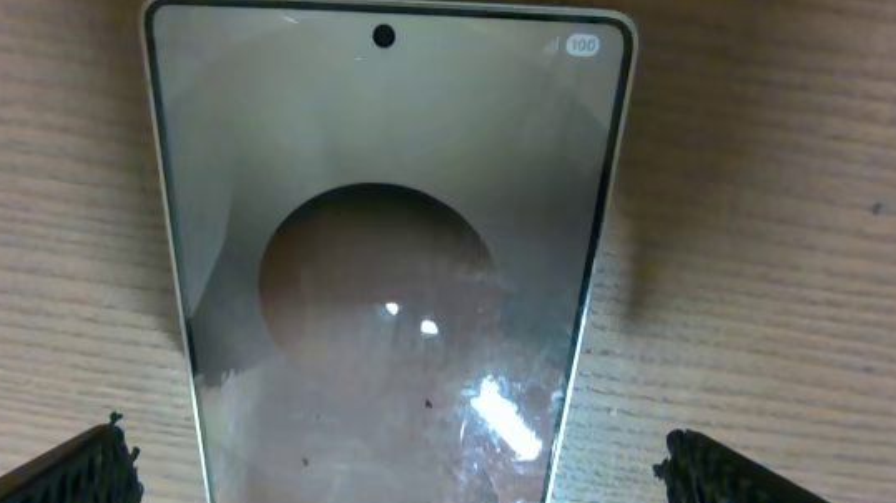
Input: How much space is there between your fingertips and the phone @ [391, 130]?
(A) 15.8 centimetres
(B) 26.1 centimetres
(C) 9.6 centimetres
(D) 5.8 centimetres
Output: (D) 5.8 centimetres
